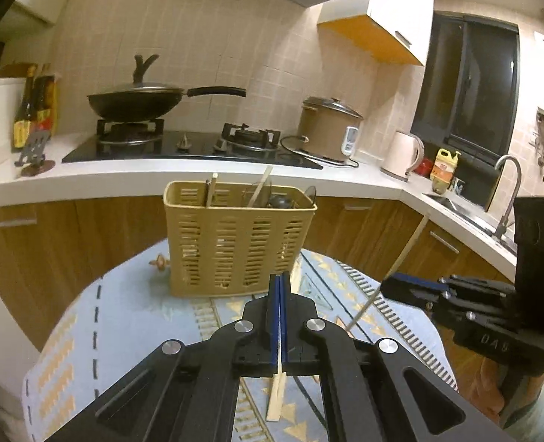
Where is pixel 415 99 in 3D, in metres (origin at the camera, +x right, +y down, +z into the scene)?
(0.927, -0.804, 1.142)

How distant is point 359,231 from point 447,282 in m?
0.717

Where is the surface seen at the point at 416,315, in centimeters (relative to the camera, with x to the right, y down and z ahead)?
(26.6, 17.4, 34.0)

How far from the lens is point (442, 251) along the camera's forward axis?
677 mm

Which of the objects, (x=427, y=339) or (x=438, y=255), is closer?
(x=427, y=339)

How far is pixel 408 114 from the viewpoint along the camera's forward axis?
1.188 m

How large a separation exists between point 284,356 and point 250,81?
42.35 inches

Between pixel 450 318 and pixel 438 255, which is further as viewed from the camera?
pixel 438 255

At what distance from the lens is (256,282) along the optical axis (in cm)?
32.2

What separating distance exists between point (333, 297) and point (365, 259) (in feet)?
2.322

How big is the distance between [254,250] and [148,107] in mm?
503

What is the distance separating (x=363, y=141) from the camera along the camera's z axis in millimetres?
1342

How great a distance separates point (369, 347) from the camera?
0.217ft

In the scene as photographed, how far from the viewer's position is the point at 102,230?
0.392 meters

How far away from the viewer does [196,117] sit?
884 mm

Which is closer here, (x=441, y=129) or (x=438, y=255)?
(x=438, y=255)

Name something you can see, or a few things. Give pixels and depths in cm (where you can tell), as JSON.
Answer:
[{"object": "tan plastic utensil basket", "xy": [235, 245], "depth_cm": 27.3}, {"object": "flat pale wooden chopstick", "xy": [275, 402], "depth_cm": 19.1}, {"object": "light blue cloth", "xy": [123, 312], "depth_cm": 24.2}, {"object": "cream kettle", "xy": [402, 157], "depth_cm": 97.1}, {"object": "thin wooden stick", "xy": [407, 248]}]

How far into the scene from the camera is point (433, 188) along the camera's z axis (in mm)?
1076
